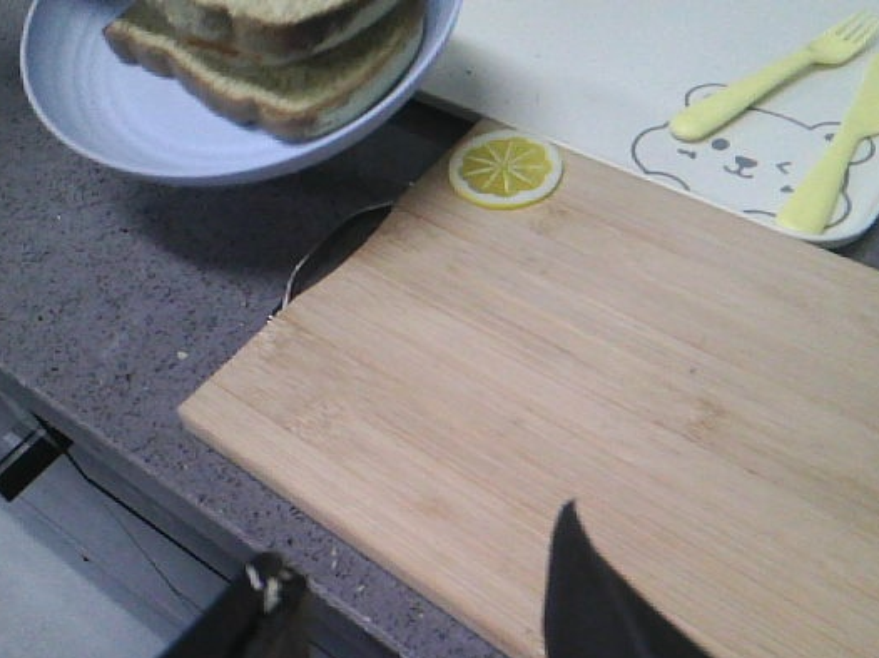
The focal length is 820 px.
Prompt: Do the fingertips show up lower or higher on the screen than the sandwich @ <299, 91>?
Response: lower

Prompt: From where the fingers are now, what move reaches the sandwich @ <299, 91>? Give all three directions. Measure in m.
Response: 0.054 metres to the left / 0.063 metres up / 0.313 metres forward

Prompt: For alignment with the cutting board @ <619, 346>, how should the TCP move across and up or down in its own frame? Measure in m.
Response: 0.089 metres to the right / 0.041 metres down

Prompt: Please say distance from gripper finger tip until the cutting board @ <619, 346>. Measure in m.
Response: 0.263 metres

